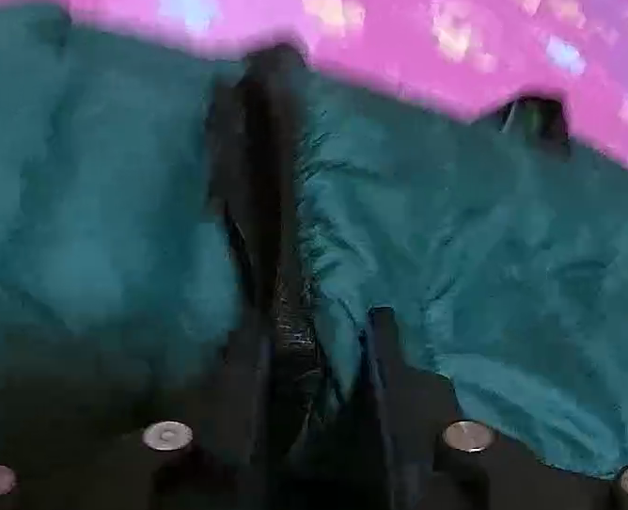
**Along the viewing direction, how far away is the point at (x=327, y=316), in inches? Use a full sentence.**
The point at (x=327, y=316) has a depth from the camera of 5.3 in.

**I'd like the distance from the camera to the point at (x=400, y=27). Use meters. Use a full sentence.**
The estimated depth of the point at (x=400, y=27) from the camera is 0.353 m.

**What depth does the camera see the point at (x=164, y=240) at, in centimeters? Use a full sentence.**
Looking through the camera, the point at (x=164, y=240) is about 14.7 cm away.

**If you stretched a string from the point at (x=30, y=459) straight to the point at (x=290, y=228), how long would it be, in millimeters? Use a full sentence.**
The distance from the point at (x=30, y=459) to the point at (x=290, y=228) is 81 mm.

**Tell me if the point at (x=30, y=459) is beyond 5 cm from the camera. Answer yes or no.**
yes

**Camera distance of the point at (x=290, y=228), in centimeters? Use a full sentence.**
The camera is separated from the point at (x=290, y=228) by 13.9 cm.

